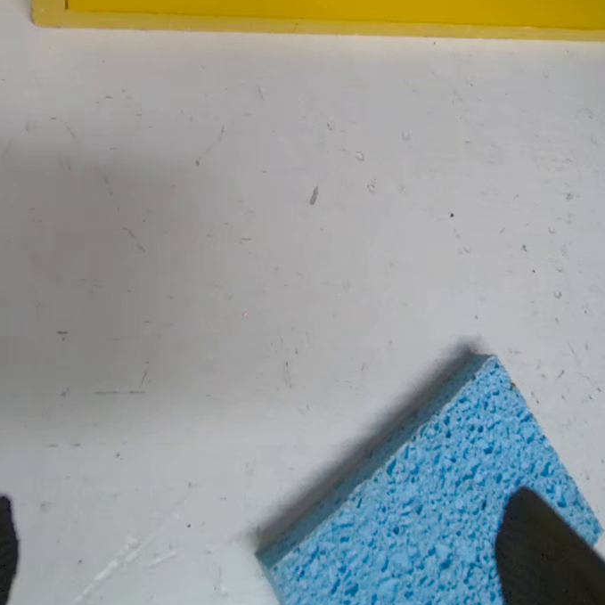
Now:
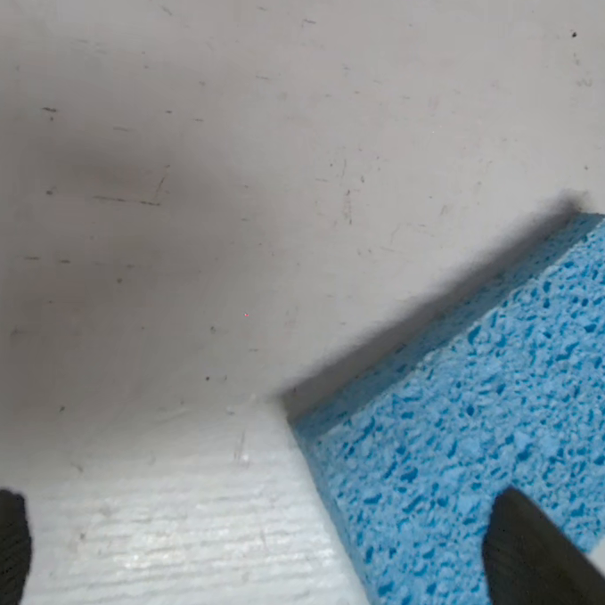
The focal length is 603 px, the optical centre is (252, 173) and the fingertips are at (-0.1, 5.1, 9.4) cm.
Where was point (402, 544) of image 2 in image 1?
out of view
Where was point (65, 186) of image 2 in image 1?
[74, 388]
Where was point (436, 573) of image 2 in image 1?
out of view
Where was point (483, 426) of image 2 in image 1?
[408, 542]
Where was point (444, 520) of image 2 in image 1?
out of view
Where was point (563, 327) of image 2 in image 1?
[465, 452]
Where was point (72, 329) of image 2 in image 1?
[85, 497]
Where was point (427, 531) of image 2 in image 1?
out of view
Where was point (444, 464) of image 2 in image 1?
[379, 578]
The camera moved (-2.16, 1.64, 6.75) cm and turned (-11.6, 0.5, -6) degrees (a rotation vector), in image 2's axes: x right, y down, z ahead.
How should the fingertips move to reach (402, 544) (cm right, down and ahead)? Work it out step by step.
Same point in image 1: out of view, so can't triangulate
Estimated depth ≈ 15.8 cm
Right of the camera ≈ 3.9 cm
Down from the camera ≈ 9.1 cm
From the fingertips = (right, down, depth) - fingertips = (3.9, 9.1, 15.8) - (-0.1, 5.1, 9.4) = (4.0, 4.0, 6.4) cm
Would closing now pinch that exact spot? no
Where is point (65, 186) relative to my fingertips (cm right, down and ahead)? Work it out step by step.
Same point in image 1: (74, 388)
Lens distortion: small, but non-square pixels can throw off triangulation
Estimated depth ≈ 15.0 cm
Right of the camera = (x - centre x) · depth / focal length = (65 - 252) · 15.0 / 603 = -4.7 cm
Down from the camera = (y - centre y) · depth / focal length = (186 - 173) · 15.0 / 603 = 0.3 cm
From the fingertips = (right, down, depth) - fingertips = (-4.7, 0.3, 15.0) - (-0.1, 5.1, 9.4) = (-4.6, -4.8, 5.6) cm
Would closing now pinch that exact spot? no
